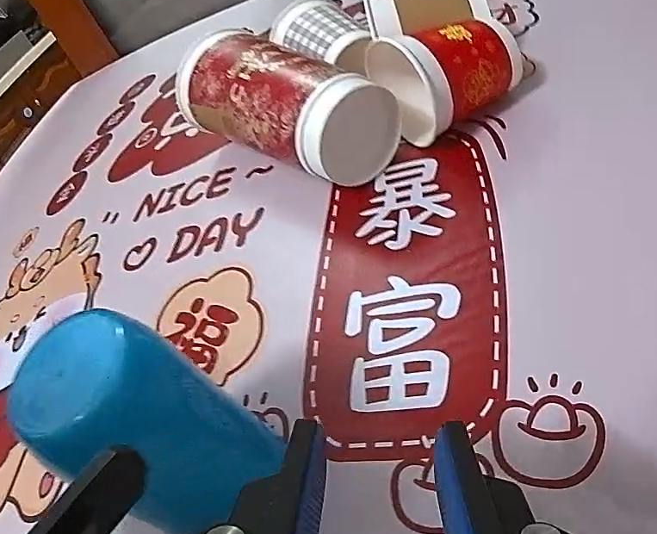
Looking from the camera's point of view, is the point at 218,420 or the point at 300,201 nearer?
the point at 218,420

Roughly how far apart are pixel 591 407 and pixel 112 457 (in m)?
0.17

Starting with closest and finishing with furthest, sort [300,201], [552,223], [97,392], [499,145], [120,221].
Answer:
[97,392], [552,223], [499,145], [300,201], [120,221]

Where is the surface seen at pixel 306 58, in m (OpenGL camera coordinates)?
(-0.016, 0.131, -0.314)

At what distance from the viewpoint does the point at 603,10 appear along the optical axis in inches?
14.34

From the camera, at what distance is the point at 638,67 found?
0.30 m

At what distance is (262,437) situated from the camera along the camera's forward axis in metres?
0.19

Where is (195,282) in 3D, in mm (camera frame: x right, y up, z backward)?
(-83, -9, -323)

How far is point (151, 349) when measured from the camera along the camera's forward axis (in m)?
0.16

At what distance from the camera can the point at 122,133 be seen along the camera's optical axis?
22.01 inches

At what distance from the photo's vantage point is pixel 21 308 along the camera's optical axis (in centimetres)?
40.8

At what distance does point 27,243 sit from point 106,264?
18.0 centimetres

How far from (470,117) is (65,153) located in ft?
1.72

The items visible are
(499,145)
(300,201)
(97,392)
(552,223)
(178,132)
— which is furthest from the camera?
(178,132)

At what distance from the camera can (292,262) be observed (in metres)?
0.30

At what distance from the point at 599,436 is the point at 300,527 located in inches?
5.46

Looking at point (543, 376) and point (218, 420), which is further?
point (543, 376)

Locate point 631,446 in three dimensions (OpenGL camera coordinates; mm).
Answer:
(111, -65, -163)

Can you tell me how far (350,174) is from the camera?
304mm

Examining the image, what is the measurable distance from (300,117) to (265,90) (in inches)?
1.58

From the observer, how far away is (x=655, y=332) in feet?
0.61

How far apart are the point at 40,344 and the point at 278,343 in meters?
0.12
